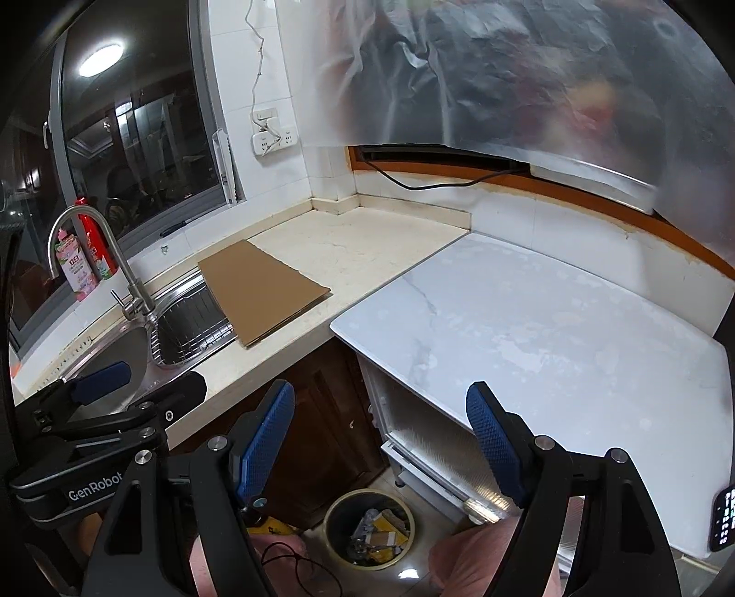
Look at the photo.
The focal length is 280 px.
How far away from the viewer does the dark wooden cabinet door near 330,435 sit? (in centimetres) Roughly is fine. approx. 59 cm
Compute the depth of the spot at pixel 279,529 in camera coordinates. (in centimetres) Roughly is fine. approx. 65 cm
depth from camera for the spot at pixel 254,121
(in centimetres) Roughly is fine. approx. 67 cm
